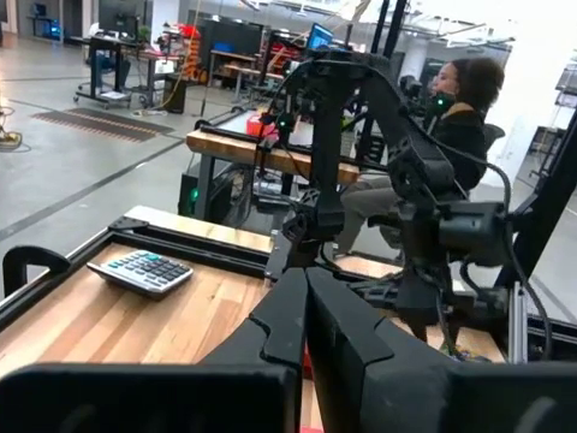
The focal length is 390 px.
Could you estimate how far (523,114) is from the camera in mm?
4734

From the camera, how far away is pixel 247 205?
2794 mm

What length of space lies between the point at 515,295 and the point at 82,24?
6.300 metres

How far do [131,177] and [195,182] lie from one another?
1.649 metres

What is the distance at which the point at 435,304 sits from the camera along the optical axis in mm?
535

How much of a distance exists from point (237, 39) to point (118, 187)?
2681 millimetres

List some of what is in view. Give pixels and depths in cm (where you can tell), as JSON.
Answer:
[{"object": "calculator", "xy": [143, 272], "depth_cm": 63.6}, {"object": "person", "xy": [465, 102]}]

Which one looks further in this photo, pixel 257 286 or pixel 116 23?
pixel 116 23

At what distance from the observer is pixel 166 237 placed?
0.784m

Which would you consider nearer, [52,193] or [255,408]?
[255,408]

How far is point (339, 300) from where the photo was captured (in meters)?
0.083

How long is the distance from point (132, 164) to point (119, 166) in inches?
6.36

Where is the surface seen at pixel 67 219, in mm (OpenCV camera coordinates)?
(-1513, 21, 2604)

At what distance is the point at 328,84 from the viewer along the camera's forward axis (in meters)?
0.611

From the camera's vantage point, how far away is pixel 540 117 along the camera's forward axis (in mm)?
4720

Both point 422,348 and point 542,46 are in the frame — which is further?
point 542,46

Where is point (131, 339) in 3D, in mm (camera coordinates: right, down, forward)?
(-216, 170, 526)

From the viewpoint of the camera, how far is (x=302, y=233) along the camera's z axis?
69.6 cm
